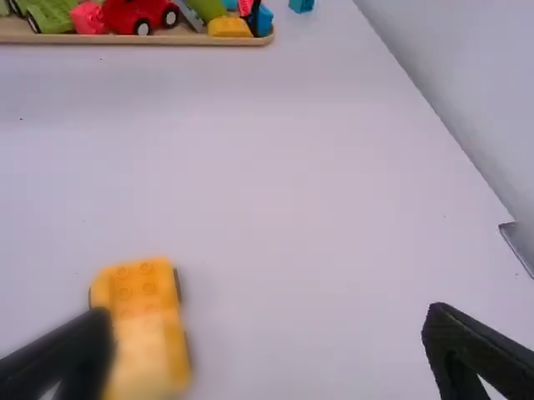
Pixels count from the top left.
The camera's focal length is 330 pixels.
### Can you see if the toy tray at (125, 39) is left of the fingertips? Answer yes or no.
Yes.

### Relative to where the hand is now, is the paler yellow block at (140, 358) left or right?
left

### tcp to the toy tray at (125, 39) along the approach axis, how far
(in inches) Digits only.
15.4

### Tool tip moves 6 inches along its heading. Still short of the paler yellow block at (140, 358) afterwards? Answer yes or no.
No.

